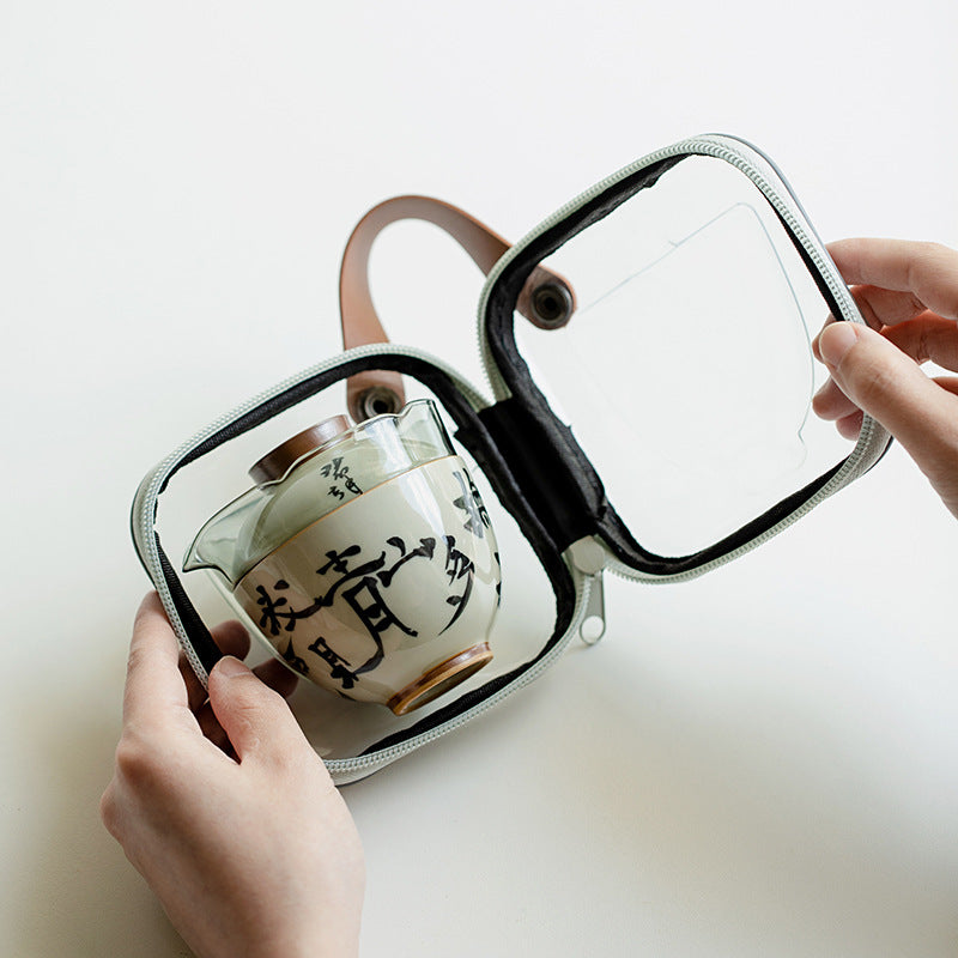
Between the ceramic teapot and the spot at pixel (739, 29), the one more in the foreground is the ceramic teapot.
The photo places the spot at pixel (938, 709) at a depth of 49.9 centimetres.
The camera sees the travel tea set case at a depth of 49.8 centimetres.
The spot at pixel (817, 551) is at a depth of 54.2 centimetres.
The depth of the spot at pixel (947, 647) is 51.7 centimetres.
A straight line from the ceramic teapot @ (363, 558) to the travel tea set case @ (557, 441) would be 9.7 centimetres long.
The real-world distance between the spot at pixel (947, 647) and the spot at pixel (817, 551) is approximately 5.7 centimetres.
